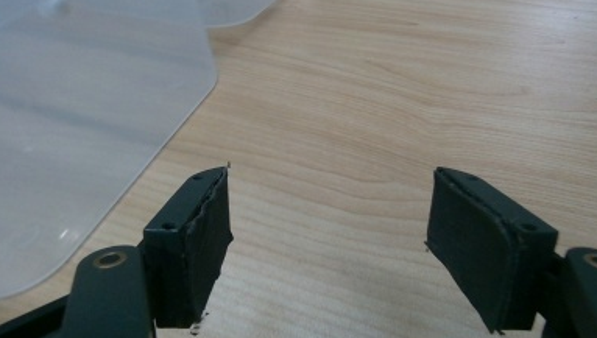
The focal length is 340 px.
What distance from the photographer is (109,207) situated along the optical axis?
0.539 ft

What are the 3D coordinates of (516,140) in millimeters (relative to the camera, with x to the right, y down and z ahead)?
(114, -15, 175)

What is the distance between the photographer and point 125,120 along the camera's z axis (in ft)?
0.667

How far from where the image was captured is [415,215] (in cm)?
15.2

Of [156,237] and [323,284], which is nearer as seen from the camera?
[156,237]

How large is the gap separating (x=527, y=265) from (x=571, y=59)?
21.7 centimetres

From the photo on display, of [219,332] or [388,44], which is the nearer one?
[219,332]

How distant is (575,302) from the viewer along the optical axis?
57 mm

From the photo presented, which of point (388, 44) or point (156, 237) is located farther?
point (388, 44)

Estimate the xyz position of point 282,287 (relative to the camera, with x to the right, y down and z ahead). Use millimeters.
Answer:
(-6, 47, 135)

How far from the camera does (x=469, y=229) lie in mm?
80

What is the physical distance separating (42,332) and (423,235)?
13.1 centimetres

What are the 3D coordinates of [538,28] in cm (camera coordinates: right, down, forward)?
(17.3, -10.1, 24.0)

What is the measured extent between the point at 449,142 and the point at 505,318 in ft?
0.400

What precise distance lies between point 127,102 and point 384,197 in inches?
6.63

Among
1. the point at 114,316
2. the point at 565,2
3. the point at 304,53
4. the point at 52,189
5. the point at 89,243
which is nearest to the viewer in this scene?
the point at 114,316

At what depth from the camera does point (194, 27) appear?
0.882ft

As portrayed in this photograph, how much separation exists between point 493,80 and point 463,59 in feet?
0.083

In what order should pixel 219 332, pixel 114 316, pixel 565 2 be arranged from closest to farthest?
1. pixel 114 316
2. pixel 219 332
3. pixel 565 2

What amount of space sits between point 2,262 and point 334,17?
254mm

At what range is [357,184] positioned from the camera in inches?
6.46

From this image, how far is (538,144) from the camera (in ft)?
0.569

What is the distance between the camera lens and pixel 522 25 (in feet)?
0.802
